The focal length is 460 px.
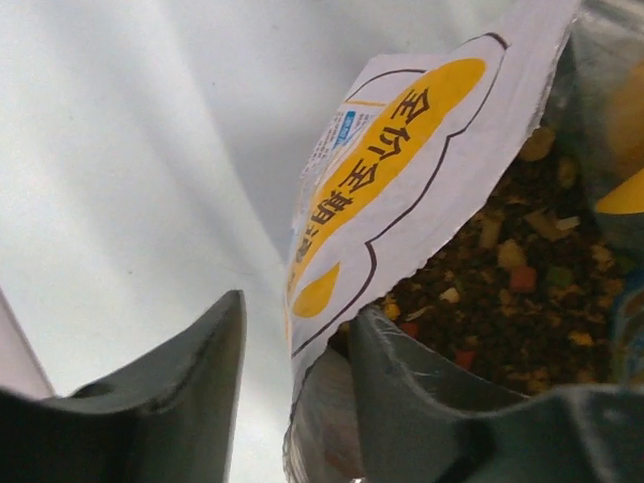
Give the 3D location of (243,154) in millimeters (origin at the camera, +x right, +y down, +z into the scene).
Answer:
(-75, -83, 434)

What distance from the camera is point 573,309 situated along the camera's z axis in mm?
298

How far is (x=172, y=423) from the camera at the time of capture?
6.5cm

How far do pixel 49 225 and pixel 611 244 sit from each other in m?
0.490

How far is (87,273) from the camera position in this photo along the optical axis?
0.459 m

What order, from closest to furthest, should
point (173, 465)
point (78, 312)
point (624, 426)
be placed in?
point (624, 426) < point (173, 465) < point (78, 312)

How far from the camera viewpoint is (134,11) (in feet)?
1.436

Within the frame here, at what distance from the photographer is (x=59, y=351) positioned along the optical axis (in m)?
0.468

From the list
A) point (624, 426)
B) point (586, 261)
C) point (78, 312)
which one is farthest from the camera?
point (78, 312)

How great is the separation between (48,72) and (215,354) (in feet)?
1.571

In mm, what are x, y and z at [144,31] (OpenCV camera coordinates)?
(-172, -203, 438)

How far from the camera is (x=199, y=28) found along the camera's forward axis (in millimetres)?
432

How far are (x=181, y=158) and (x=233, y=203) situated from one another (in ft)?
0.221

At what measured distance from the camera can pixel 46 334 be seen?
468 mm

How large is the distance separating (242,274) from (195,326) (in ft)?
1.101

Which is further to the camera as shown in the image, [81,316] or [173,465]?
[81,316]

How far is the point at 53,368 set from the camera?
47.0 centimetres

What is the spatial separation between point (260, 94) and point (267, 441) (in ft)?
1.098

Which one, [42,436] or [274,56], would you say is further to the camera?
[274,56]

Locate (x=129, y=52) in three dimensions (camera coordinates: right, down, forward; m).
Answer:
(-0.188, -0.185, 0.441)

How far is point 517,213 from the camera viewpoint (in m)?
0.310

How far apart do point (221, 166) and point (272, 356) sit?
18.9 centimetres

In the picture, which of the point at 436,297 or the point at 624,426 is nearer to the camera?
the point at 624,426
